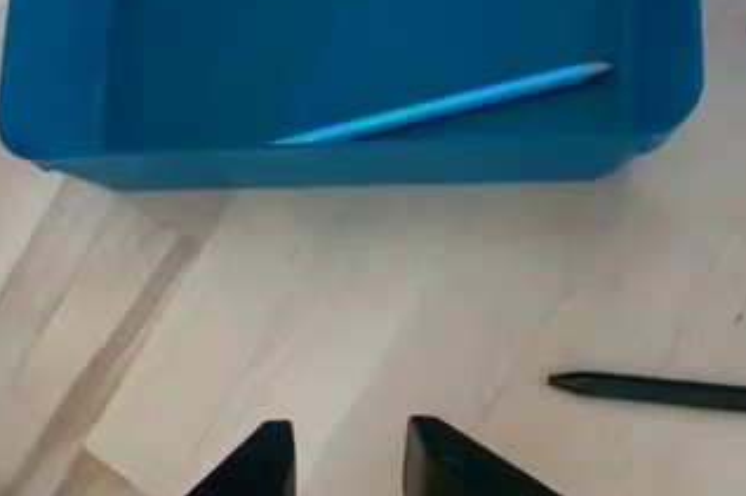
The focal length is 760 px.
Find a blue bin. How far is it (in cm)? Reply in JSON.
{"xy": [234, 22], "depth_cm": 35.7}
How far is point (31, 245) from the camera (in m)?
0.369
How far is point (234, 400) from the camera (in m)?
0.334
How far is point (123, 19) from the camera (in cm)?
37.2
